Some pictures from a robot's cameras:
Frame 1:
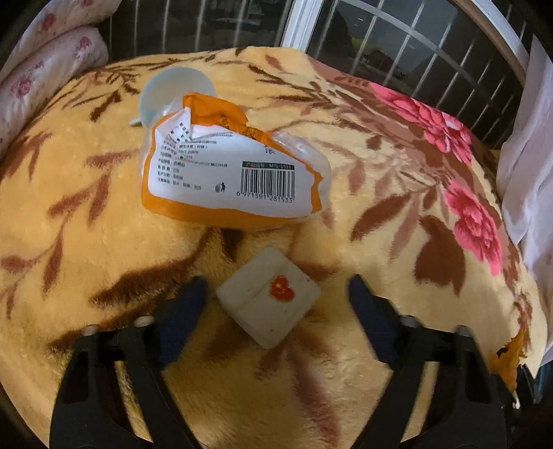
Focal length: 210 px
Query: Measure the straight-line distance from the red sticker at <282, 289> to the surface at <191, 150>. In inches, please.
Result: 3.2 inches
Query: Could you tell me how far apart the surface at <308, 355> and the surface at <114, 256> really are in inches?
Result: 4.9 inches
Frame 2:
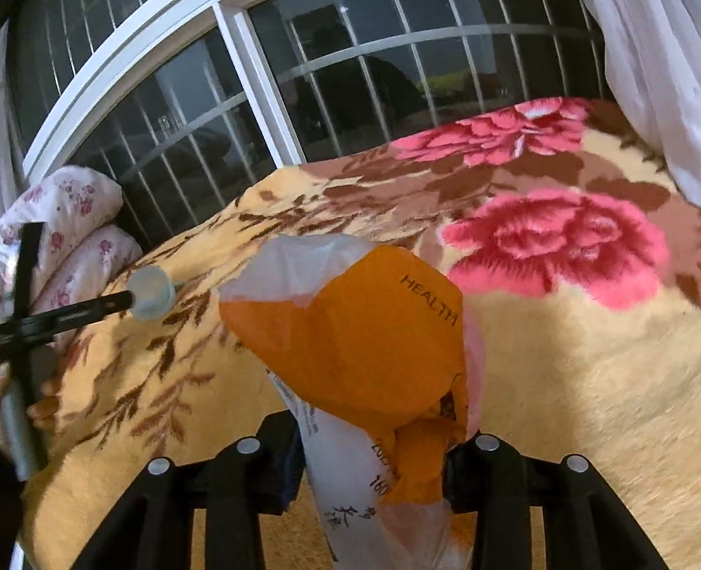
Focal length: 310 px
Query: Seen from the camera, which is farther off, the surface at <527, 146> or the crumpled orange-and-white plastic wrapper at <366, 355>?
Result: The surface at <527, 146>
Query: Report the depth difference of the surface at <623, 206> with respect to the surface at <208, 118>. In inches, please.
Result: -16.0 inches
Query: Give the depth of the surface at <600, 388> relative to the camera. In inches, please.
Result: 4.2 inches
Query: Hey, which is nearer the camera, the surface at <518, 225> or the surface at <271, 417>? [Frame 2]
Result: The surface at <271, 417>
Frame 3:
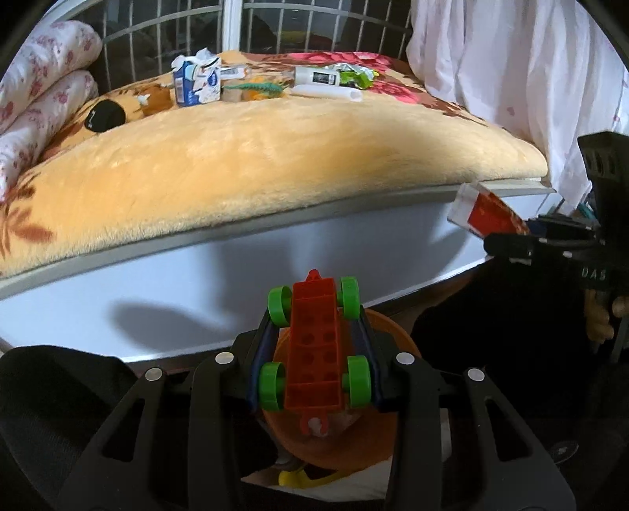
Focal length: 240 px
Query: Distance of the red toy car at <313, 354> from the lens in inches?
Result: 3.3 inches
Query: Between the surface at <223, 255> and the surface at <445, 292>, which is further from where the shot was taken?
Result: The surface at <445, 292>
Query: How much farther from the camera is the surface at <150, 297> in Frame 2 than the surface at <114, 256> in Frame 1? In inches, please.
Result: 7.8 inches
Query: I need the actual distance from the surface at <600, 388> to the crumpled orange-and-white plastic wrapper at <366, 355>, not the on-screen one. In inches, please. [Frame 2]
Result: 4.9 inches
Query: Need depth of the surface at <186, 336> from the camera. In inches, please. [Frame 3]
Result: 14.9 inches
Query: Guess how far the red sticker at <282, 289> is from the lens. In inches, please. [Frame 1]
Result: 3.4 inches
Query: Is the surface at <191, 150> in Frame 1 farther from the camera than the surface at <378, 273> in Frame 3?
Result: No
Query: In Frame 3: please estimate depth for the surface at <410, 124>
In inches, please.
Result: 8.9 inches
